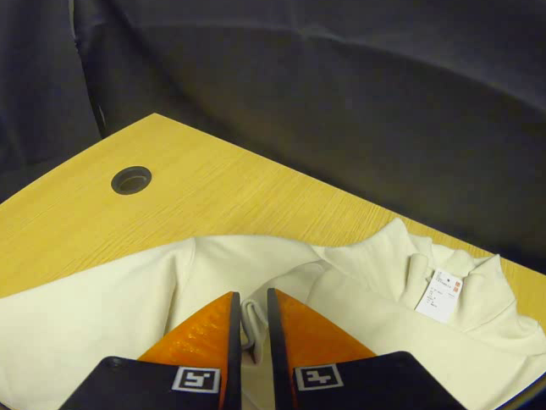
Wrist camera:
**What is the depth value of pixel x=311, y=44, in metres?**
About 0.225 metres.

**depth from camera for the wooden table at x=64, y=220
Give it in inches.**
It's about 9.3 inches away.

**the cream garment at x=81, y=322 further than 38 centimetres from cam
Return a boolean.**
false

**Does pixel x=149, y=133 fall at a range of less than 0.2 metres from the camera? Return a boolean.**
false

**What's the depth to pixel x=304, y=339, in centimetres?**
Depth: 9.8 centimetres.

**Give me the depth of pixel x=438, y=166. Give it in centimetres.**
I'd estimate 24.5 centimetres.

